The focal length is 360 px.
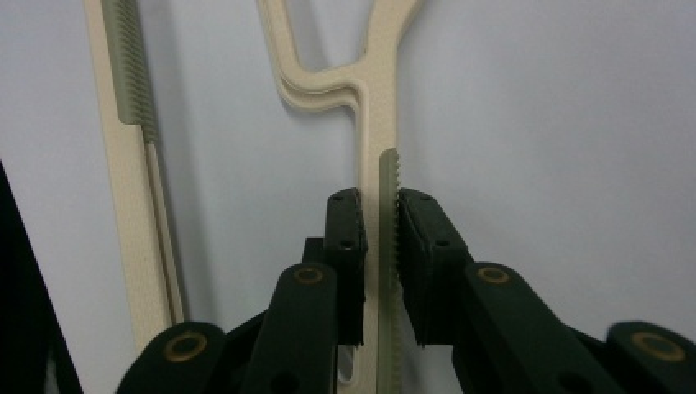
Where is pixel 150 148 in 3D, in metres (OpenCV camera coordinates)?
(-0.054, -0.013, 0.097)

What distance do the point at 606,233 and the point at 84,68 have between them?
18.5cm

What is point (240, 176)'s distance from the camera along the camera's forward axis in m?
0.120

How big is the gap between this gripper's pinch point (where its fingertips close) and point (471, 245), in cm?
3.2

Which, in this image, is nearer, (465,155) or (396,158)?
(396,158)

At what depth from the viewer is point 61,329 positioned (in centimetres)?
10.5

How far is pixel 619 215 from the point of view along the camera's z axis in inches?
4.38

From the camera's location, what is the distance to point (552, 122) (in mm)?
116

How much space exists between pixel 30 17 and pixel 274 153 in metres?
0.106

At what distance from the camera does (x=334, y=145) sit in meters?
0.118

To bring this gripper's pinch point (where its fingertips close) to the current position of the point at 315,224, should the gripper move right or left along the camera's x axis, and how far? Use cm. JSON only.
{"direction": "left", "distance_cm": 1.9}

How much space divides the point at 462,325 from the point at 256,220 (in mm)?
73

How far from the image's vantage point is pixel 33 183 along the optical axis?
0.404 feet

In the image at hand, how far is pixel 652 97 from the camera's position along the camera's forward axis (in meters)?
0.114

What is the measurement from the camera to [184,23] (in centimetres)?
12.7

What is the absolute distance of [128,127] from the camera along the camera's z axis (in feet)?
0.307

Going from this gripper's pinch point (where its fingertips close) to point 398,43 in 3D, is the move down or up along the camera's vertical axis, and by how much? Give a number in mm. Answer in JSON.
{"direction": "up", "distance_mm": 48}

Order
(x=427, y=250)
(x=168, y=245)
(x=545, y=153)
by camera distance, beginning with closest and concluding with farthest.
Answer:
(x=427, y=250) → (x=168, y=245) → (x=545, y=153)

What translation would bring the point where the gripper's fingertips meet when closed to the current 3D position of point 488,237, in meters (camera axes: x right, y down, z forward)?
(0.036, 0.006, 0.001)

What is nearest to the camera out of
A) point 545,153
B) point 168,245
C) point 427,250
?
point 427,250

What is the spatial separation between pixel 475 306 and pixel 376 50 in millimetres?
68

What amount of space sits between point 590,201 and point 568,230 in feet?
0.039

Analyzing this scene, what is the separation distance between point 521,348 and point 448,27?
4.21 inches

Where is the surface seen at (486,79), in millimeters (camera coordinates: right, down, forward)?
(46, -39, 119)

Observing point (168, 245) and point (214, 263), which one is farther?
point (214, 263)

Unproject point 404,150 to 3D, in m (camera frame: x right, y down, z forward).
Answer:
(0.019, -0.015, 0.118)
